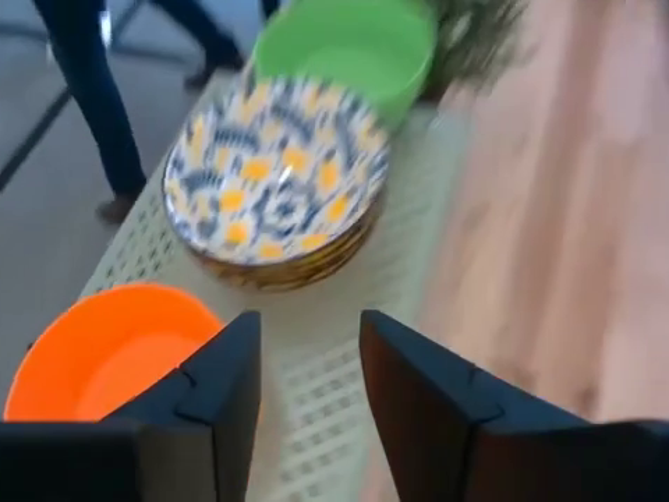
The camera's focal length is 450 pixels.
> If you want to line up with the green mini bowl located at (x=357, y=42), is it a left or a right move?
right
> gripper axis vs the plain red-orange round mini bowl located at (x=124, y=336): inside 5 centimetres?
No.
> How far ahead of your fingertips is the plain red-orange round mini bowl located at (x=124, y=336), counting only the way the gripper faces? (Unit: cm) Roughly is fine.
13
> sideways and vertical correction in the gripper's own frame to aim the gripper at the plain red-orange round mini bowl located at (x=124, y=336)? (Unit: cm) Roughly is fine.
left by 9 and down by 8
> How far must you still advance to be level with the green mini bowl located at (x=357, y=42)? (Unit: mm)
273
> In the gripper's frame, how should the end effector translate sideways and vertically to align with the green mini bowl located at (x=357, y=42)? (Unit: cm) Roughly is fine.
right by 5 and up by 9
